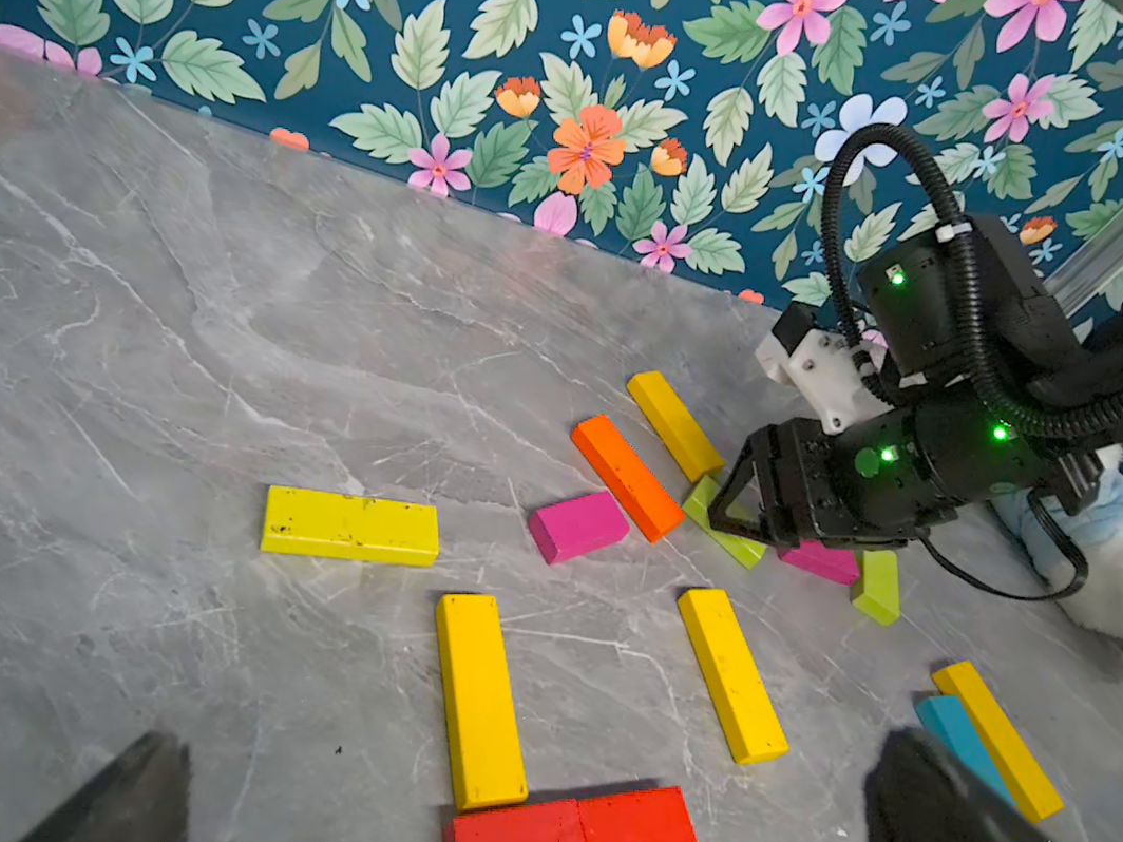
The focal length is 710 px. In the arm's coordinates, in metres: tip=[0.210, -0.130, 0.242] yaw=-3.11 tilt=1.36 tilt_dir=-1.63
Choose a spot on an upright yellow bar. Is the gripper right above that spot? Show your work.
Upright yellow bar: pixel (484, 701)
Going straight down, the gripper lands: below the picture
Gap right in the picture ≈ 0.069 m
Gap up in the picture ≈ 0.119 m
Picture right, in the arm's axes = (cos(yaw), sin(yaw)) = (cos(-3.11), sin(-3.11)) = (-1.000, -0.032)
Picture up, in the arm's axes = (-sin(yaw), cos(yaw)) = (0.032, -1.000)
Move = gap right × picture right + gap up × picture up = 0.069 × (-1.000, -0.032) + 0.119 × (0.032, -1.000) = (-0.065, -0.121) m
Target = tip + move = (0.210, -0.130) + (-0.065, -0.121) = (0.145, -0.251) m
Distance to move = √((-0.065)² + (-0.121)²) = 0.137 m
Lined up (within 0.02 m)? 0.137 ≥ 0.02, so no
